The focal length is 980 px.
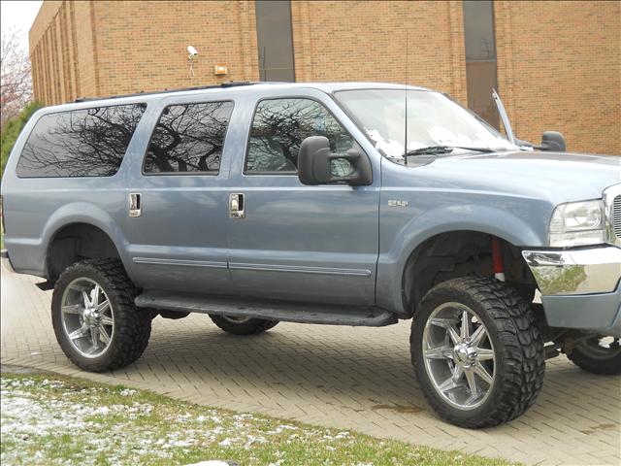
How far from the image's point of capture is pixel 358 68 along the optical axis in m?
29.0

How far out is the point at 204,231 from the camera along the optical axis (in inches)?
287

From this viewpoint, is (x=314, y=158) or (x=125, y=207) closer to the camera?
(x=314, y=158)

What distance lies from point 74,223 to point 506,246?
3.84 m

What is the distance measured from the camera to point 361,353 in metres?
8.55

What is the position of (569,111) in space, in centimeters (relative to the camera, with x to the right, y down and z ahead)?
(824, -388, 3117)

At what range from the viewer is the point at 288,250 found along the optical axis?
6816 millimetres

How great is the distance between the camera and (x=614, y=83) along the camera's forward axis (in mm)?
31500

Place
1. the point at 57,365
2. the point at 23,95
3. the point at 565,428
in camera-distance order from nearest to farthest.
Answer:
the point at 565,428 < the point at 57,365 < the point at 23,95

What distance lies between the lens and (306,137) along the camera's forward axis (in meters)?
6.86

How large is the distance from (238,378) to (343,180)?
222cm

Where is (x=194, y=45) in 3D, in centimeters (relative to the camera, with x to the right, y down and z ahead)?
(-332, -538, 2802)

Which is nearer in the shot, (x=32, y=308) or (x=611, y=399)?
(x=611, y=399)

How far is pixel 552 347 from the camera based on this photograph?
20.5 ft

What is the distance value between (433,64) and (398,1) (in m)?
2.17

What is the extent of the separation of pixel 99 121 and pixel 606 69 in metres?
26.1

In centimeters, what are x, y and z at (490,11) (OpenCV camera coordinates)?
(569, -701, 3092)

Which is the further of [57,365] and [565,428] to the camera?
[57,365]

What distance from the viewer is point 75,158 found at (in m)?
8.35

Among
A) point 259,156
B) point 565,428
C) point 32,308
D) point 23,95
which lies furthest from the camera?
point 23,95

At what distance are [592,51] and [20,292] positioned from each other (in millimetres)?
22347

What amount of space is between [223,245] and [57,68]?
33.9 m

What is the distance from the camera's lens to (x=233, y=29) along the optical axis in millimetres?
28375
